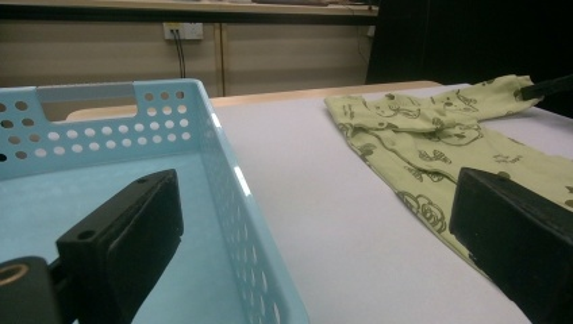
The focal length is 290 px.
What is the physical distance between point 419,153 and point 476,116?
192 mm

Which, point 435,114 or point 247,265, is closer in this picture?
point 247,265

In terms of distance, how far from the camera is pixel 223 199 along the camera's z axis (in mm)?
202

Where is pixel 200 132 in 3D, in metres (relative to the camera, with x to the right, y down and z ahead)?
(-0.092, -0.030, 0.310)

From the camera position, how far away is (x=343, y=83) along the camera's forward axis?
1.851 metres

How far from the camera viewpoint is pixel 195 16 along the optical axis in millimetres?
1037

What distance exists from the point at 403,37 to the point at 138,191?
1.558 metres

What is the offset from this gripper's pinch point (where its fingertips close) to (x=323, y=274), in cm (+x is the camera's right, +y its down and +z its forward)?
(1.7, 7.4, 9.6)

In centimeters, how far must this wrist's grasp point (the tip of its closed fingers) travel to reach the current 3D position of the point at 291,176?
19.8

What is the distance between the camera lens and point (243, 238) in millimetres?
151

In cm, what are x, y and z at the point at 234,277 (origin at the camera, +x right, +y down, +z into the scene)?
(-3.6, 7.9, 19.8)

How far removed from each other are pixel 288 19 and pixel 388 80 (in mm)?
636

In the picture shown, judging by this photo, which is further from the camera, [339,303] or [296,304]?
[339,303]

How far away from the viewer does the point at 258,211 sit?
135 mm

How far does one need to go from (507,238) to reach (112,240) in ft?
0.298

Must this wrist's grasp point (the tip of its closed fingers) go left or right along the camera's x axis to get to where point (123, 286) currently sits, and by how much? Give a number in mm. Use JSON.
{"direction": "left", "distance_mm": 45}

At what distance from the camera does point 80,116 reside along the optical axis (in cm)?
45.2

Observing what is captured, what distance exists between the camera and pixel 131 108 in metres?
0.489

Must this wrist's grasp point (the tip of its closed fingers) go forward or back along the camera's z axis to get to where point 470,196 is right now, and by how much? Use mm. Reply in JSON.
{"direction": "back", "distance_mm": 31}

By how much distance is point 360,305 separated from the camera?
191 mm

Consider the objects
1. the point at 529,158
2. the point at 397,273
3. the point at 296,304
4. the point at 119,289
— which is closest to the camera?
the point at 119,289

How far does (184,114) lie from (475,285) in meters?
0.301

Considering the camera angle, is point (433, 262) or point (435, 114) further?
point (435, 114)

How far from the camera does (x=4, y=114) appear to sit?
260 millimetres

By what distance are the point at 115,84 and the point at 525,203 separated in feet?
1.053

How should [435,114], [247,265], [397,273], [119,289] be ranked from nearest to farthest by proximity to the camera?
[119,289], [247,265], [397,273], [435,114]

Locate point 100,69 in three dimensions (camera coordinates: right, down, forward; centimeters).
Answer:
(-80.3, -39.7, 125.3)
